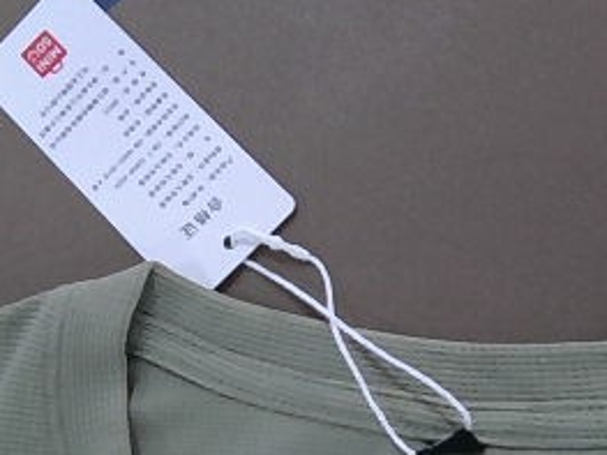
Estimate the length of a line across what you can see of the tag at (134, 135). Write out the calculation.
Actual span ≈ 3.9 cm
Opposite edges: (80, 191), (181, 89)
Span in pixels = √((181 - 80)² + (191 - 89)²) = 144 px
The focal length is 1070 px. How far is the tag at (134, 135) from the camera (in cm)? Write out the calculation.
Distance from the camera = focal length · actual span / span in pixels = 1070 · 3.9 / 144 = 29.0 cm
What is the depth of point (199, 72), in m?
0.296
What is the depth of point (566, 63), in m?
0.276
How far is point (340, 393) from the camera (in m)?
0.276
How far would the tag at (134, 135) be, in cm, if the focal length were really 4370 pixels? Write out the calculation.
Distance from the camera = focal length · actual span / span in pixels = 4370 · 3.9 / 144 = 118.4 cm
